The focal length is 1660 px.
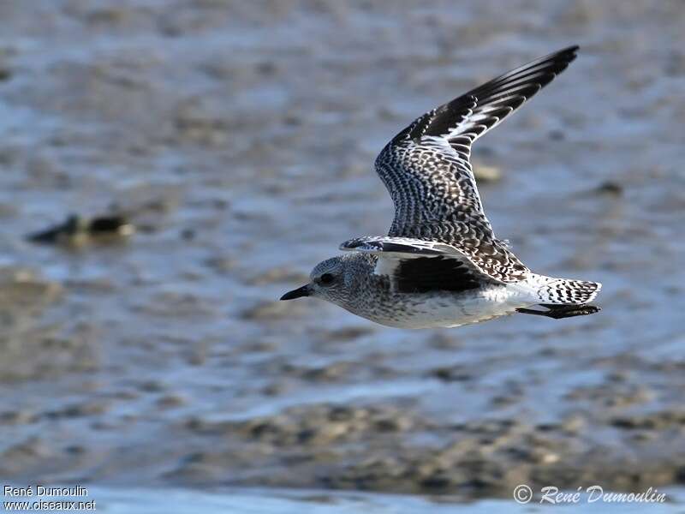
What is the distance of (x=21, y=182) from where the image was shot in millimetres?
15961

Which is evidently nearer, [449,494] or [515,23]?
[449,494]

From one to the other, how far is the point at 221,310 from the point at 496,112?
3822 mm

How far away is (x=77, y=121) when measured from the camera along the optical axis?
55.8 feet

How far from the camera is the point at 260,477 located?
12.2 meters

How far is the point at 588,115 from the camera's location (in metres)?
17.3

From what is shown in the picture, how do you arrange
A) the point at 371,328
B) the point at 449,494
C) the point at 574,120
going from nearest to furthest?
the point at 449,494
the point at 371,328
the point at 574,120

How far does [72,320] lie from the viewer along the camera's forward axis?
46.5ft

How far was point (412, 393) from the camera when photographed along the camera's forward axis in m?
13.1

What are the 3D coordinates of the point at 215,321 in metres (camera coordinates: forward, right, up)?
(14.23, -1.09, -0.56)

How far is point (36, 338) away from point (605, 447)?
4.86 meters

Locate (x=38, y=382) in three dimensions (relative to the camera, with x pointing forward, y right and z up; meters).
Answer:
(13.40, -2.46, -1.01)

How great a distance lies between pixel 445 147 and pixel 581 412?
103 inches

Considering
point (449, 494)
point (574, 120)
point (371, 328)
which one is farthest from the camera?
point (574, 120)

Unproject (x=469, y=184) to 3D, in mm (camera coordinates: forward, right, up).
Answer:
(10836, 832, 473)

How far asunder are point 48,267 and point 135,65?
3.97 meters

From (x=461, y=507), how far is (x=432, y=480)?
0.39 meters

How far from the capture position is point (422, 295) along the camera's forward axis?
377 inches

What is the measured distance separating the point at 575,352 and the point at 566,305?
161 inches

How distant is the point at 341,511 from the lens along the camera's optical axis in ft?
38.3

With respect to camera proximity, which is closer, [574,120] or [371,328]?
[371,328]

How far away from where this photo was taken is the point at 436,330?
46.0ft

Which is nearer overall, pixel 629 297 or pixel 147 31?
pixel 629 297
